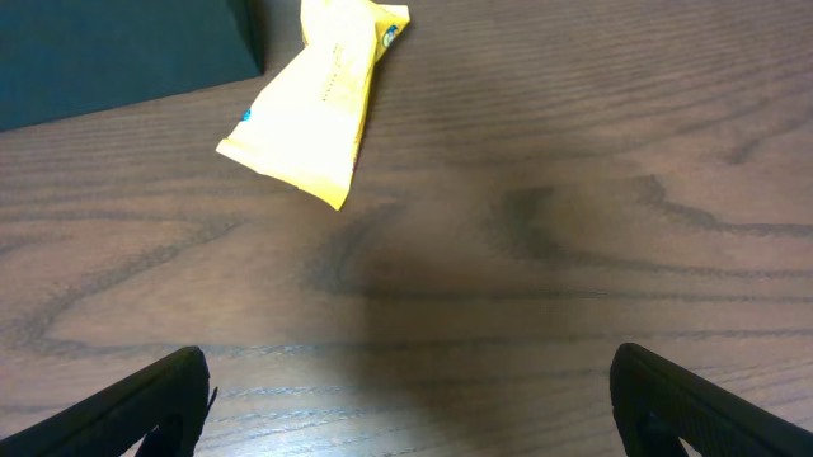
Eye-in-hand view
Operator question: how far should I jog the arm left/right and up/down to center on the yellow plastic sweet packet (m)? left 0.054m; up 0.026m
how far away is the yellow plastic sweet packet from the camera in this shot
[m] 0.204m
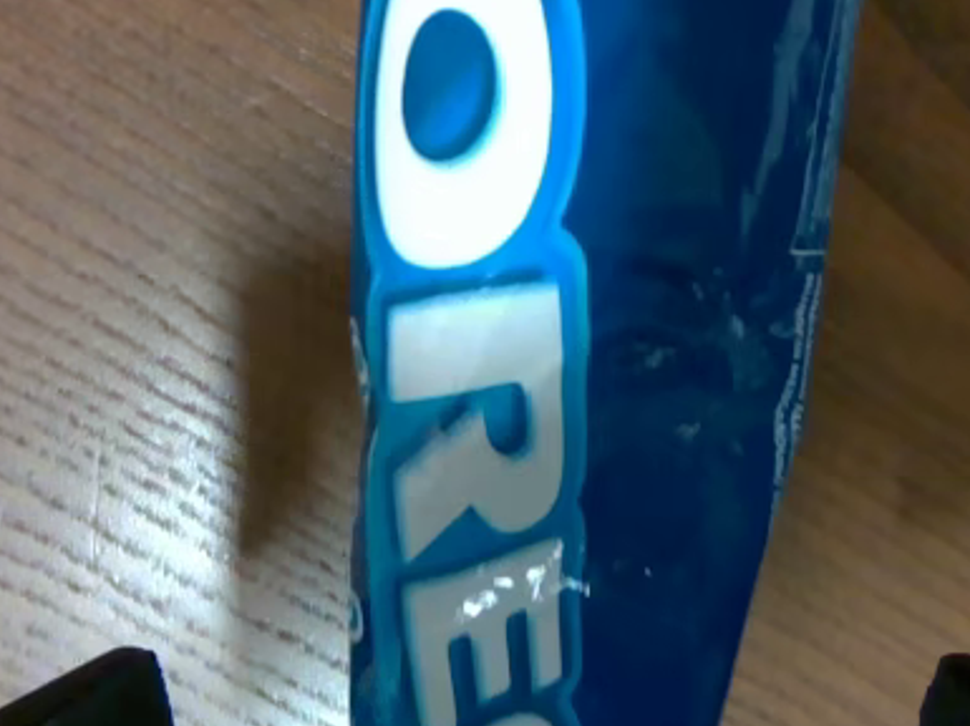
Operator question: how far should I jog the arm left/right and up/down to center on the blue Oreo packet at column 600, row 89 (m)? right 0.006m; up 0.067m
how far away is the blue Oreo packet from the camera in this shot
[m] 0.062m
